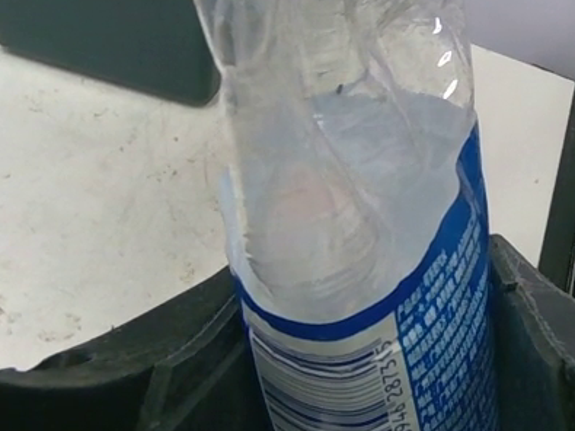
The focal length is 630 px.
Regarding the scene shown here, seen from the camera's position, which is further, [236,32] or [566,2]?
[566,2]

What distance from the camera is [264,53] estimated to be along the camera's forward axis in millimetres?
87

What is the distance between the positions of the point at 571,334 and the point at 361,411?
33 millimetres

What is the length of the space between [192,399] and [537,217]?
537 mm

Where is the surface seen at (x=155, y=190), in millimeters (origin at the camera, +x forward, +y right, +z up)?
(546, -105, 22)

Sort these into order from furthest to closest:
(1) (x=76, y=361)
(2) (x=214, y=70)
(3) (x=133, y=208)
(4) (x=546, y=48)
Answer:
1. (4) (x=546, y=48)
2. (2) (x=214, y=70)
3. (3) (x=133, y=208)
4. (1) (x=76, y=361)

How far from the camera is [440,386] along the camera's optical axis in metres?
0.10

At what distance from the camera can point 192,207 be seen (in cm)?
53.7

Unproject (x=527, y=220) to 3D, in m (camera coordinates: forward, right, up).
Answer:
(0.553, 0.221, -0.006)

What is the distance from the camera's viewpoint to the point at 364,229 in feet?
0.29

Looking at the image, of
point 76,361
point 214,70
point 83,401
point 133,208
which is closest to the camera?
point 83,401

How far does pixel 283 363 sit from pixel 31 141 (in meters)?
0.53

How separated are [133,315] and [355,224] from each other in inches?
16.04

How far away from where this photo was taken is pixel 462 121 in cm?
9.8

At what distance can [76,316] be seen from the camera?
470 millimetres

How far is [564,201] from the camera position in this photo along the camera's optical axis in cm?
57.3

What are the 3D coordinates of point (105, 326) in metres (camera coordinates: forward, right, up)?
(0.465, -0.120, -0.075)

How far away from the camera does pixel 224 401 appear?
3.45 inches

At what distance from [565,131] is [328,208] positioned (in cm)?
63.3

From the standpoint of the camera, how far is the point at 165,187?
54.9 centimetres

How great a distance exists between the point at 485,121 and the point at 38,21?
0.43 m

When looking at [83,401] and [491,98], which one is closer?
[83,401]

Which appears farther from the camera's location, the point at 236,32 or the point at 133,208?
the point at 133,208
